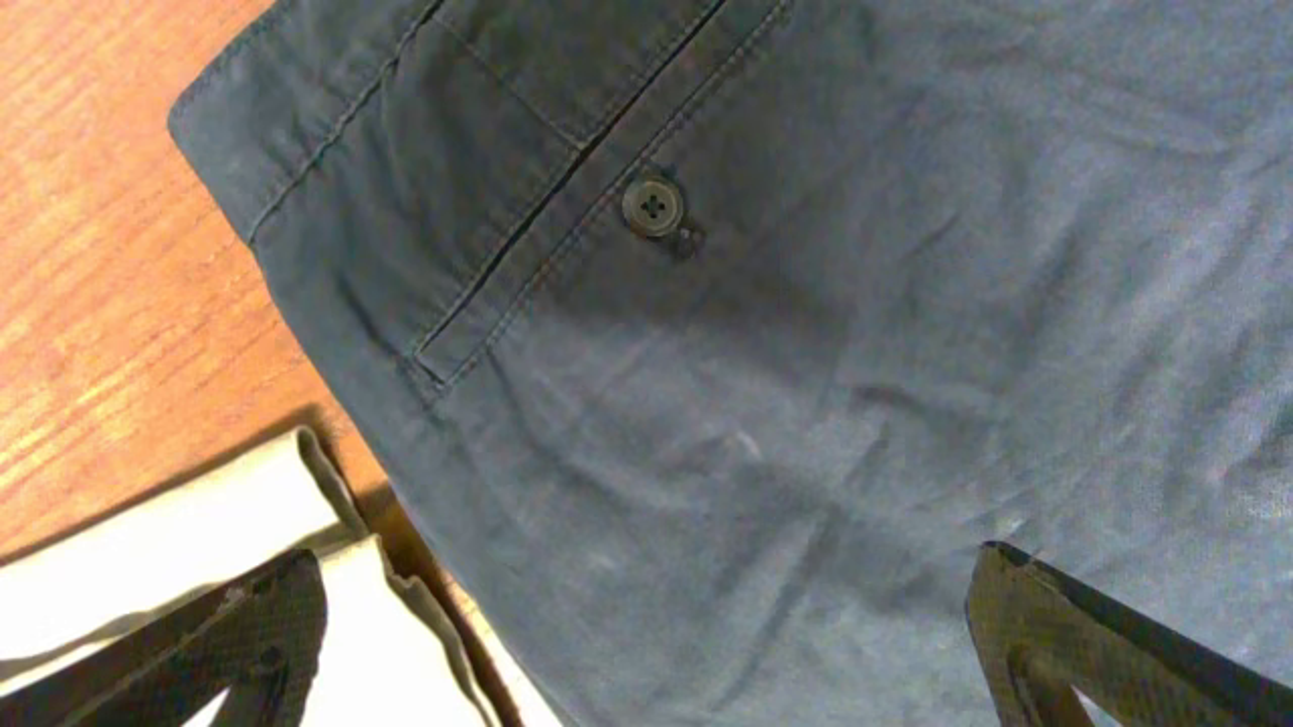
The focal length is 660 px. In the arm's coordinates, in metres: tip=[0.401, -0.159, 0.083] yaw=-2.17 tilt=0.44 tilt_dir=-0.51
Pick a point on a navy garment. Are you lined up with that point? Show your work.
Navy garment: pixel (716, 435)
Spot straight below the gripper: (653, 500)
Error right in the image ≈ 0.015 m
Error up in the image ≈ 0.017 m
Image right, in the arm's axes = (cos(yaw), sin(yaw)) = (cos(-2.17), sin(-2.17)) = (-0.564, -0.826)
Image up, in the arm's axes = (-sin(yaw), cos(yaw)) = (0.826, -0.564)
Move = error right × image right + error up × image up = 0.015 × (-0.564, -0.826) + 0.017 × (0.826, -0.564) = (0.006, -0.022) m
Goal = tip + move = (0.401, -0.159) + (0.006, -0.022) = (0.407, -0.181) m
Distance to move = √(0.006² + (-0.022)²) = 0.023 m
Lined up (within 0.02 m)? 0.023 ≥ 0.02, so no
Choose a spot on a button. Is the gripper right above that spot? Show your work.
Button: pixel (653, 194)
Spot straight below the gripper: (653, 500)
Error right in the image ≈ -0.001 m
Error up in the image ≈ 0.077 m
Image right, in the arm's axes = (cos(yaw), sin(yaw)) = (cos(-2.17), sin(-2.17)) = (-0.564, -0.826)
Image up, in the arm's axes = (-sin(yaw), cos(yaw)) = (0.826, -0.564)
Move = error right × image right + error up × image up = -0.001 × (-0.564, -0.826) + 0.077 × (0.826, -0.564) = (0.064, -0.043) m
Goal = tip + move = (0.401, -0.159) + (0.064, -0.043) = (0.465, -0.202) m
Distance to move = √(0.064² + (-0.043)²) = 0.077 m
Lined up (within 0.02 m)? 0.077 ≥ 0.02, so no
